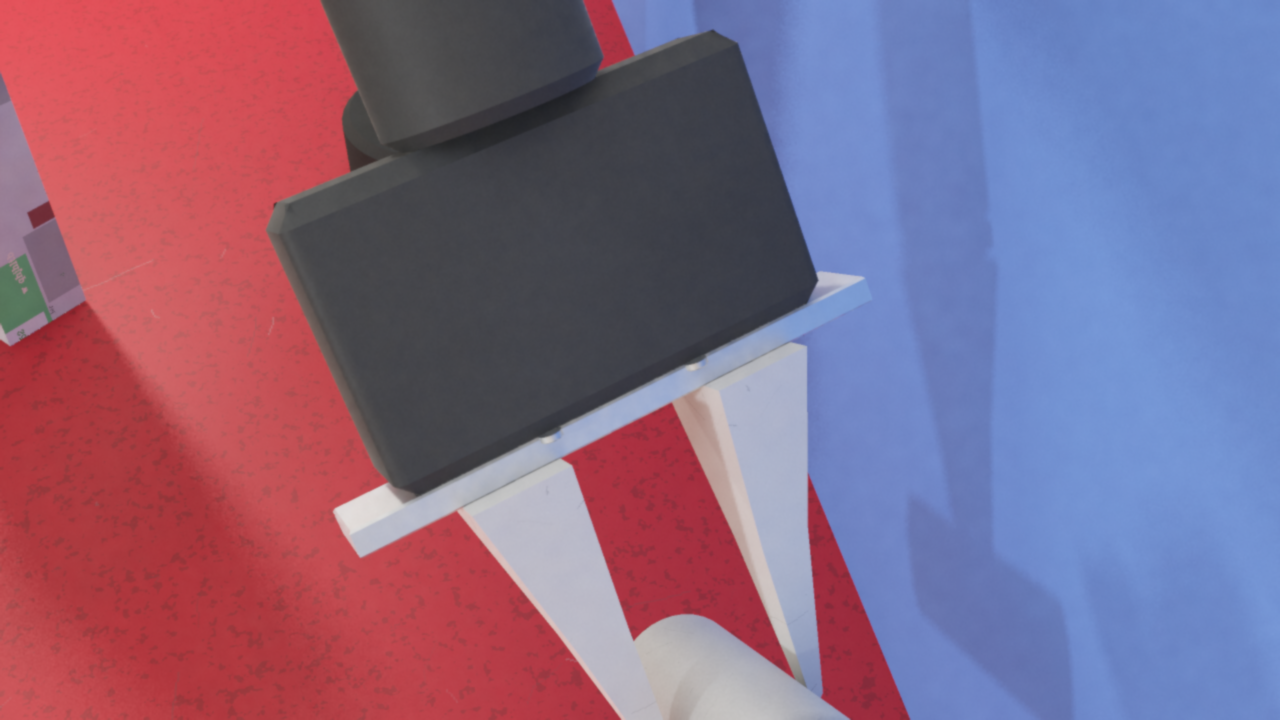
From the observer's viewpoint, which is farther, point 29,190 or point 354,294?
point 29,190

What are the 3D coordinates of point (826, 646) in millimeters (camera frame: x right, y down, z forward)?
(62, 95, 432)

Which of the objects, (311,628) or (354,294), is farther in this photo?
(311,628)

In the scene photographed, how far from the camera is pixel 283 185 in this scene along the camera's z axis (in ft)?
2.025

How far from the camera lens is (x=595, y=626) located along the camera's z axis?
270 mm

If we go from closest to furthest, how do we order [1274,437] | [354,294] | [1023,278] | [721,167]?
1. [1274,437]
2. [354,294]
3. [721,167]
4. [1023,278]

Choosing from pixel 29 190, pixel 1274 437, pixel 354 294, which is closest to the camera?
pixel 1274 437

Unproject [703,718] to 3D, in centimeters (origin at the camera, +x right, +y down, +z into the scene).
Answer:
(1.4, 7.8, 28.3)

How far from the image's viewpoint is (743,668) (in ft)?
0.961

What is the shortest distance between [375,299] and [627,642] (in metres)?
0.091

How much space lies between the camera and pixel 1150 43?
0.759 ft

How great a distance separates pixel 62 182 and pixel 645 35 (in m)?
0.292

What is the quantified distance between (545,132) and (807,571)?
11.4 centimetres

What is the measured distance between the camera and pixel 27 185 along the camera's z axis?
0.509 metres

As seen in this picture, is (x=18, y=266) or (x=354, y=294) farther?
(x=18, y=266)

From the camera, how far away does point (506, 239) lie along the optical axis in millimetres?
248

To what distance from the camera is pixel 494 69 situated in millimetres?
232

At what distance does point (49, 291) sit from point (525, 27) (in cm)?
37.9

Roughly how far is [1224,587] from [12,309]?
46.7 cm

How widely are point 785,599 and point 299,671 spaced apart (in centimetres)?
20.2

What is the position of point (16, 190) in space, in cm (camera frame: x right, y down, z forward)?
(-24.1, -6.5, 50.6)

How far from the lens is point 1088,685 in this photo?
290 mm

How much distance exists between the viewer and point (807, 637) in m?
0.295
